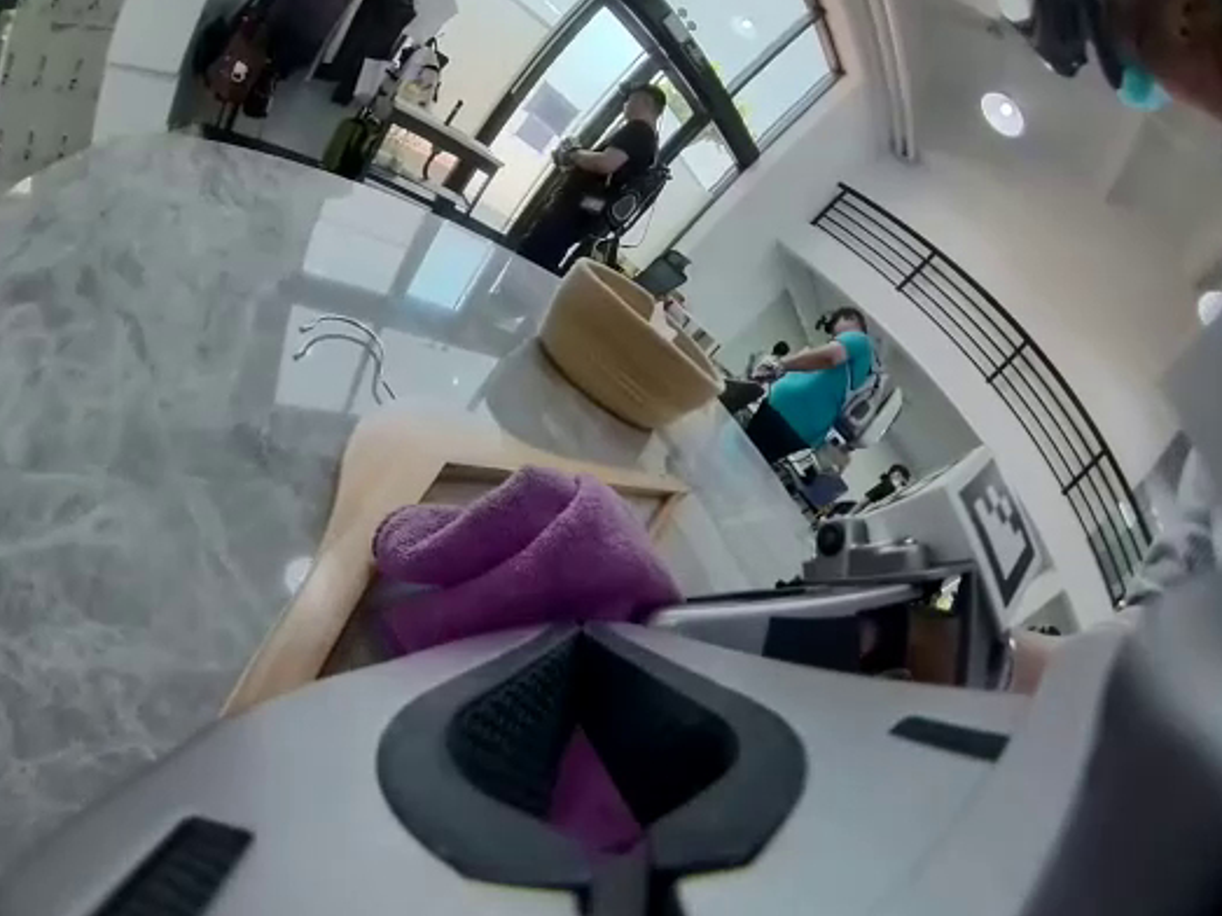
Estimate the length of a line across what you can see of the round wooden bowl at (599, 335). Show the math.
Actual size: about 8.6 cm
Edges: (584, 392), (650, 325)
Size in the image = sqrt((650 - 584)^2 + (392 - 325)^2) = 94 px
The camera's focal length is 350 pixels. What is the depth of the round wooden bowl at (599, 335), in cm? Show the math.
Depth = focal length * actual size / size in the image = 350 * 8.6 / 94 = 32.0 cm
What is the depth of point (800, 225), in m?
3.796
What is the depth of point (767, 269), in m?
4.286
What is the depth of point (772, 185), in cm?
321.4
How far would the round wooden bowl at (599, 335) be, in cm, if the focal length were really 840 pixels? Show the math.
Depth = focal length * actual size / size in the image = 840 * 8.6 / 94 = 76.9 cm
